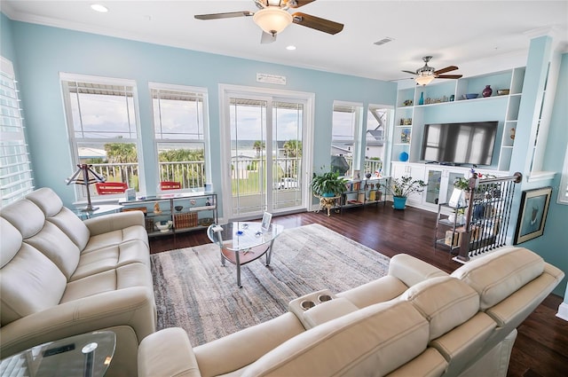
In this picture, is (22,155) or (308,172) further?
(308,172)

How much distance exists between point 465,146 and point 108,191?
20.0 feet

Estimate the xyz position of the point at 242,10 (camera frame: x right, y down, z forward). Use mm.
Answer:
(-453, -1957, 2869)

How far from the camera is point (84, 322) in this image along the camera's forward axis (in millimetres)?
1358

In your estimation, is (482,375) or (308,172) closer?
(482,375)

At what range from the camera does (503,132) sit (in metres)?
4.34

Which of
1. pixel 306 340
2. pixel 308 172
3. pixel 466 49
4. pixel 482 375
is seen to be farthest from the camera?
pixel 308 172

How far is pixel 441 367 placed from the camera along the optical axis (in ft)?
2.64

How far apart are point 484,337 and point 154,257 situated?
3.28 meters

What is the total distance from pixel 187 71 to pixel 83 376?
384 centimetres

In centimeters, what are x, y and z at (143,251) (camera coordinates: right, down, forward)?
(-127, 57, 236)

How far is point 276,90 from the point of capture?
464 cm

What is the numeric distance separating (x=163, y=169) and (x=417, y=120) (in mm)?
5257

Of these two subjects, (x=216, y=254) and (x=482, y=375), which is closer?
(x=482, y=375)

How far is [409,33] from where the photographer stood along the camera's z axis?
11.0 feet

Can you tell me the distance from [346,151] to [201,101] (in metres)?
3.23

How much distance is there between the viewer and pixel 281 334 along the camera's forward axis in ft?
4.07

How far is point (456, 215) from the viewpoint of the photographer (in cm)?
342

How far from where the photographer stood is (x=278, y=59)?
4496mm

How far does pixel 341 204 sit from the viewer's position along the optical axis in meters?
5.34

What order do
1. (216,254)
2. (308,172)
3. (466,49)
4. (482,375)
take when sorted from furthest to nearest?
(308,172)
(466,49)
(216,254)
(482,375)

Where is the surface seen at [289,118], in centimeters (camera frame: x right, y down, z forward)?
(11, -133, 496)

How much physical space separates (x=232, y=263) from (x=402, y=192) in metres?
4.44
